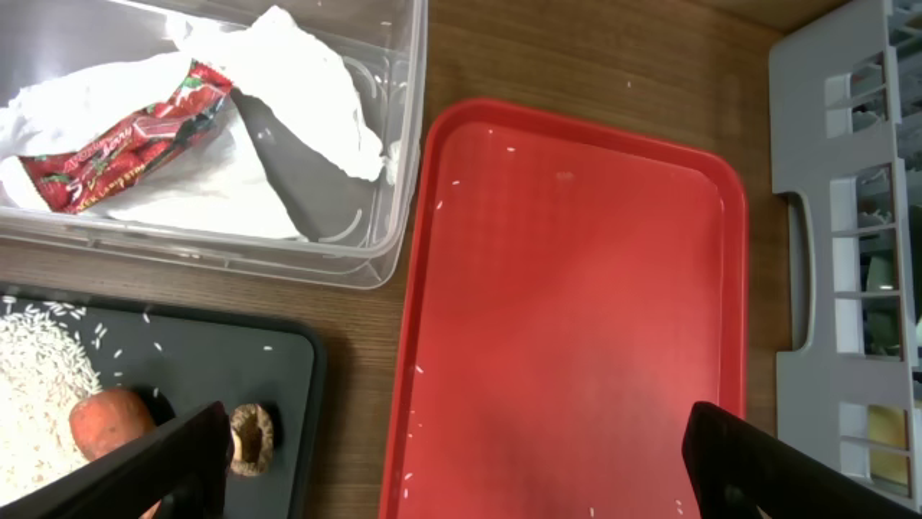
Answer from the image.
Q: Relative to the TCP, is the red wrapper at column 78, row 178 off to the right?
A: no
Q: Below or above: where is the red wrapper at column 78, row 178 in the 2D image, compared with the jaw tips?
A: above
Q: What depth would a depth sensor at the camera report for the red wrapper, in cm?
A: around 27.6 cm
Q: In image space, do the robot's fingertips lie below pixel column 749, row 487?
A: no
